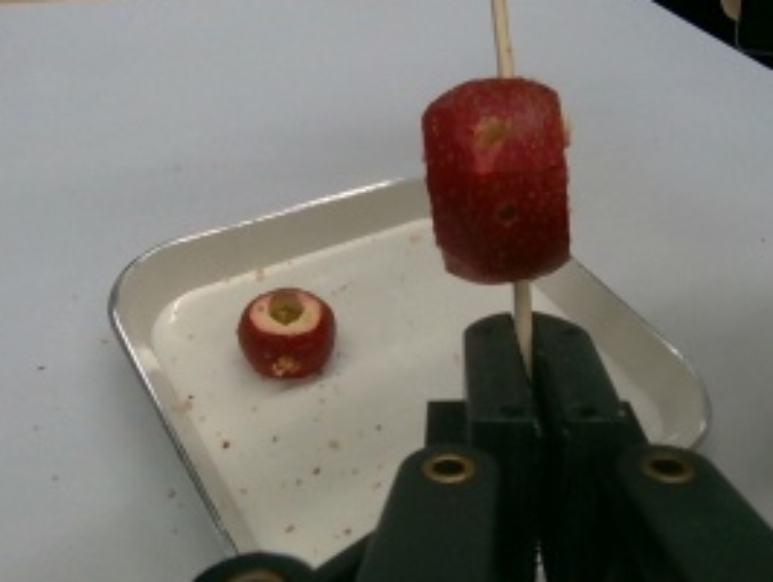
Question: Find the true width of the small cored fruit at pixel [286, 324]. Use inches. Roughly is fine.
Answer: ~1 inch

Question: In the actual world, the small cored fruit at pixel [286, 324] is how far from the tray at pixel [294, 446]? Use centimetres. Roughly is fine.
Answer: ~4 centimetres

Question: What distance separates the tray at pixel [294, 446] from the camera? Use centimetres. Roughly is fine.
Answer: ~18 centimetres

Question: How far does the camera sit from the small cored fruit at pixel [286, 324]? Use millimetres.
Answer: ~193 millimetres

